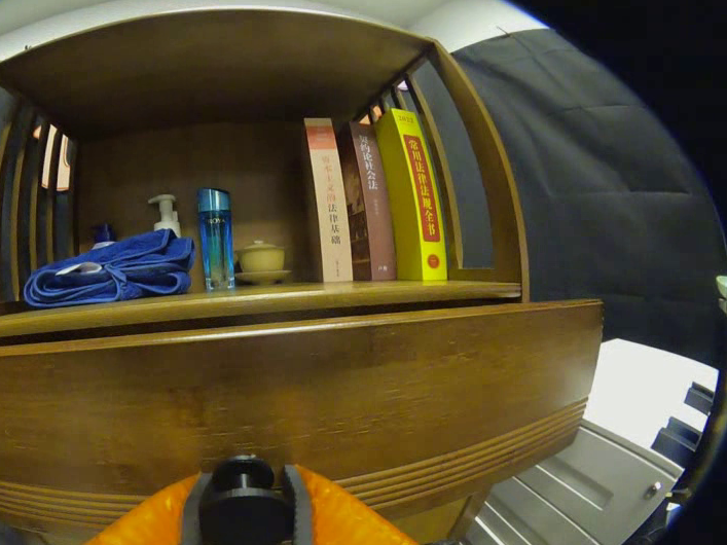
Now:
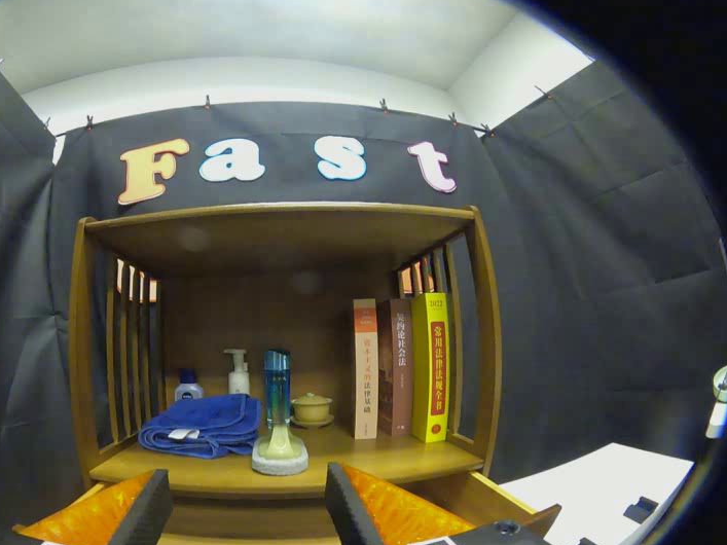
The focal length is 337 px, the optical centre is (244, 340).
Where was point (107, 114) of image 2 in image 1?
[44, 41]
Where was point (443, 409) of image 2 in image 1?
[439, 236]
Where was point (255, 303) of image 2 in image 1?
[185, 152]
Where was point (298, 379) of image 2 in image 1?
[243, 229]
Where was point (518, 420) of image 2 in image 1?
hidden
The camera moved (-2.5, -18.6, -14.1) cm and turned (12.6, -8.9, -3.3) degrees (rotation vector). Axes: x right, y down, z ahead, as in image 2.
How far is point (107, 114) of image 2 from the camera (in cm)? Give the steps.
In image 1: (44, 41)
Lens distortion: too large to triangulate
Depth ≈ 143.0 cm
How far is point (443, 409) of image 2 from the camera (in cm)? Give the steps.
In image 1: (439, 236)
Lens distortion: too large to triangulate
Depth ≈ 47.2 cm
